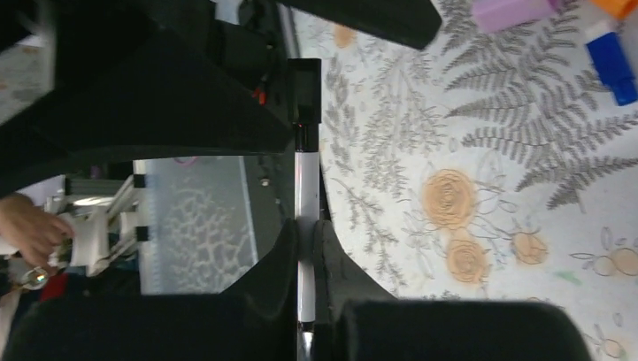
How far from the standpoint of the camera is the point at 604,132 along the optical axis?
19.1 centimetres

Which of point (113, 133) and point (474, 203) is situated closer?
point (113, 133)

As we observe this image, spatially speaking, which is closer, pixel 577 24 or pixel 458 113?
pixel 577 24

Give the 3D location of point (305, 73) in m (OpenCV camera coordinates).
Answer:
(-0.005, -0.038, 0.134)

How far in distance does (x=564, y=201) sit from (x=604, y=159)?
28 millimetres

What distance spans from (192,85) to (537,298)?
0.685 ft

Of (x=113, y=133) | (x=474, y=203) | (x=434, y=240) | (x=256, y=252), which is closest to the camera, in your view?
(x=113, y=133)

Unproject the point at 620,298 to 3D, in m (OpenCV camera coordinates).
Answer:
(0.145, 0.057, 0.184)

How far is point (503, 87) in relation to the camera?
229mm

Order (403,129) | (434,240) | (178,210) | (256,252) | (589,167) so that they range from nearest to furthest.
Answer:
(589,167) < (434,240) < (403,129) < (256,252) < (178,210)

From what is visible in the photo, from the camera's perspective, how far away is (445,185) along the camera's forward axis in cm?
25.7

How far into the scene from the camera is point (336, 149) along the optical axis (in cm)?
33.9

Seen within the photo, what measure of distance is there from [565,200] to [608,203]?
18 mm

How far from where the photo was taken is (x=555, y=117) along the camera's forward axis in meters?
0.208

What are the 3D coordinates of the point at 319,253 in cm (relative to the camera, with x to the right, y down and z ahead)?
(0.0, 2.0, 10.5)

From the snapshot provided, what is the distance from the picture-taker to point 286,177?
1.285 ft

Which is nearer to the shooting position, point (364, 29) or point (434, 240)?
point (364, 29)

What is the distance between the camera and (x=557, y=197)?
206 mm

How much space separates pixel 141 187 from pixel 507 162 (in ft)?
2.354

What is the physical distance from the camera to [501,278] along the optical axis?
22.7 centimetres

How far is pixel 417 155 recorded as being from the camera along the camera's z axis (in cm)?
27.5

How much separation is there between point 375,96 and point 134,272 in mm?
745

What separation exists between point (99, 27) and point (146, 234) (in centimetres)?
68.1
